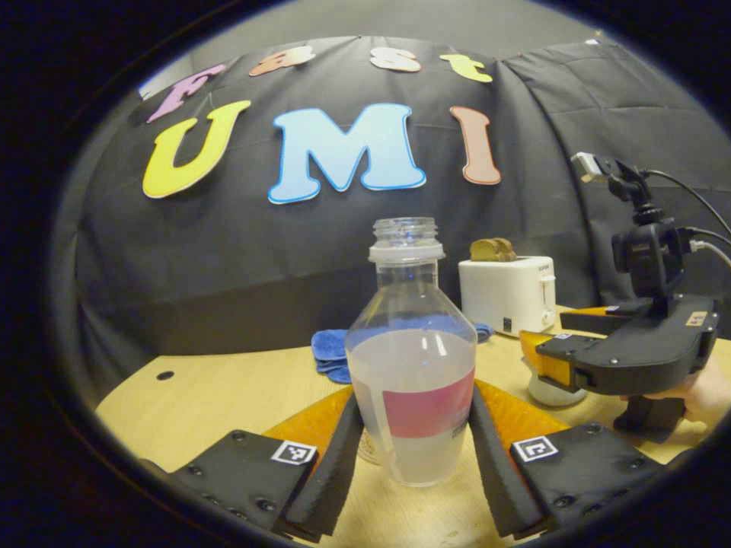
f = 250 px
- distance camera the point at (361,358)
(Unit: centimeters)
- About 9.3 cm.
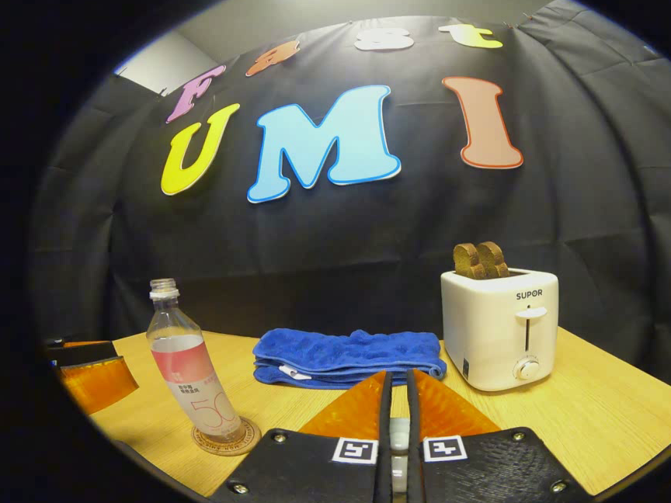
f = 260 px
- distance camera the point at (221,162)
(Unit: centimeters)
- About 57.7 cm.
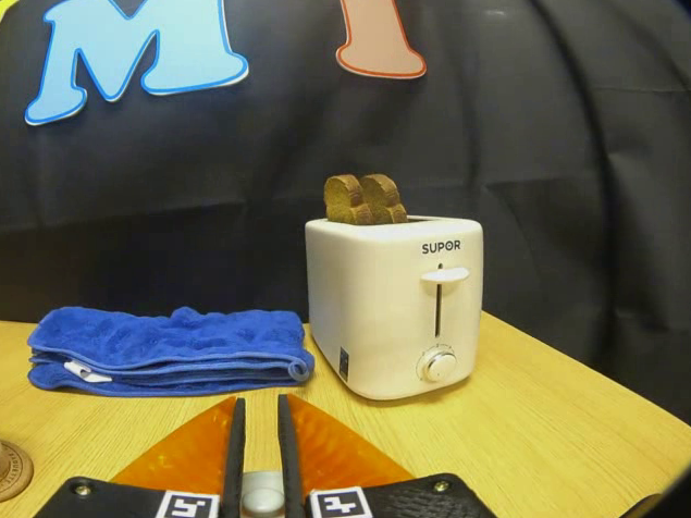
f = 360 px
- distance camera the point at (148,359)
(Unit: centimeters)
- About 27.2 cm.
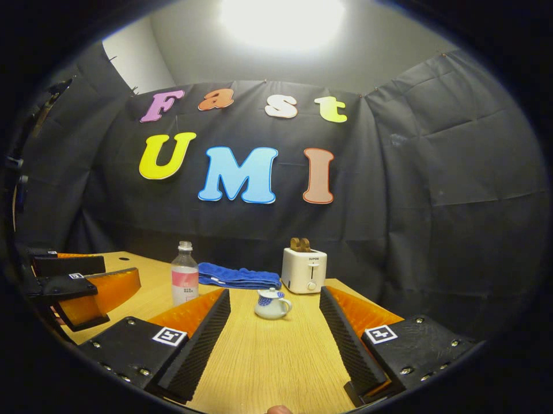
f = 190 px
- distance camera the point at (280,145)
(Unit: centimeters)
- About 88.0 cm.
